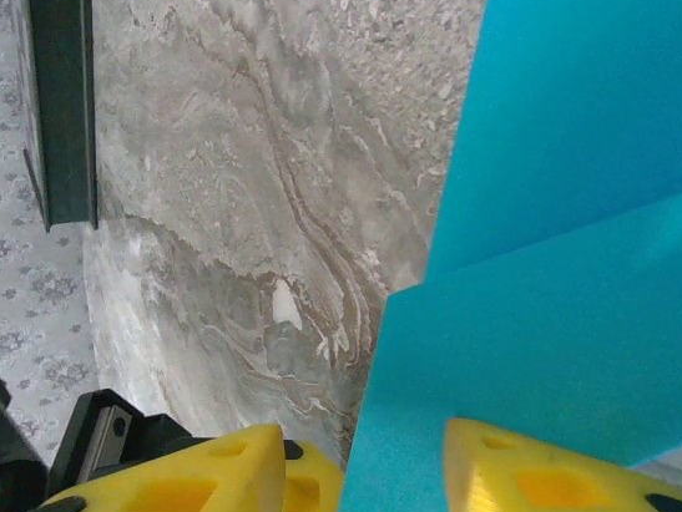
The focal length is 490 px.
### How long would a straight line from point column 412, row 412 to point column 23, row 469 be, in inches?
Somewhere around 3.6 in.

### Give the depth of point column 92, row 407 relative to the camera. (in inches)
The depth is 6.3 in.

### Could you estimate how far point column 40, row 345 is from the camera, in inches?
It's about 24.6 in away.

